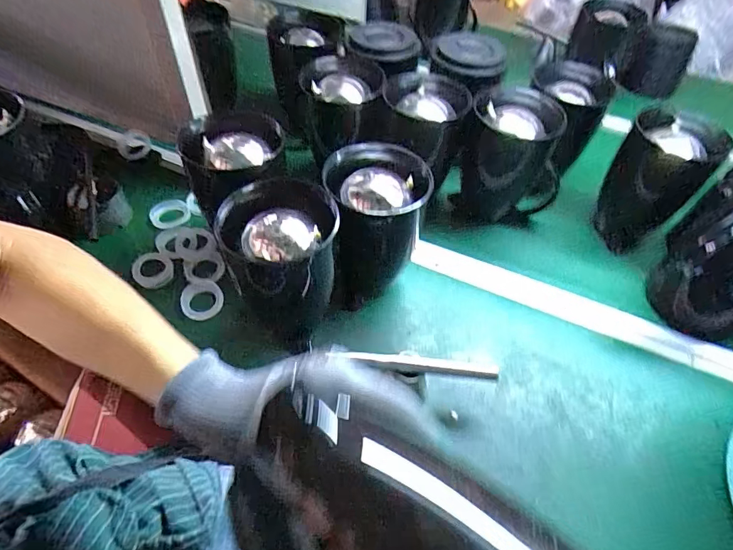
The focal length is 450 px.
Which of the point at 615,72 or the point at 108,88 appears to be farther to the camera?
the point at 615,72

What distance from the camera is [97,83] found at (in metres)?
0.80

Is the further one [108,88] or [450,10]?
[450,10]

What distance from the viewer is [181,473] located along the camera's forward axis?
1.397ft

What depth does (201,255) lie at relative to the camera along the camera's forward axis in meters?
0.66

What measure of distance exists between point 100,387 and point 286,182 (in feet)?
1.21

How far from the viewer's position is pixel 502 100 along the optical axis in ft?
2.24

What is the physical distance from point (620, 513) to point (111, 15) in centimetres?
96.0

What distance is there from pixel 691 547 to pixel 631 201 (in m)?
0.48

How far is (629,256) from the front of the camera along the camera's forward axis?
728mm

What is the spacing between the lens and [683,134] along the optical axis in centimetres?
67.7

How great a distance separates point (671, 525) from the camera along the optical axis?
48.2 centimetres

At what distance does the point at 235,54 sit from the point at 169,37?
0.28 metres

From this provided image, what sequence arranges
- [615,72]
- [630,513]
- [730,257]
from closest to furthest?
[630,513]
[730,257]
[615,72]

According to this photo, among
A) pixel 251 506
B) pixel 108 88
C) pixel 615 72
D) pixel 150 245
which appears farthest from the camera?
pixel 615 72

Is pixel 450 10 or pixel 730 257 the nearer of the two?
pixel 730 257

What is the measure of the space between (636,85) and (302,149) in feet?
2.46

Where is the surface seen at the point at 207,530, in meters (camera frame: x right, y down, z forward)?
(-0.130, 0.209, 0.364)

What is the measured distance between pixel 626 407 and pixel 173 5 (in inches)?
29.34

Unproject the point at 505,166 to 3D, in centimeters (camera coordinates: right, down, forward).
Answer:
(22.1, -17.3, 70.8)

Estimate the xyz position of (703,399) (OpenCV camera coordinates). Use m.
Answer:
(0.425, 0.156, 0.560)

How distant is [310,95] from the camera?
2.247 feet

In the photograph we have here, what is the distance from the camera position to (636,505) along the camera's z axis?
49.6cm
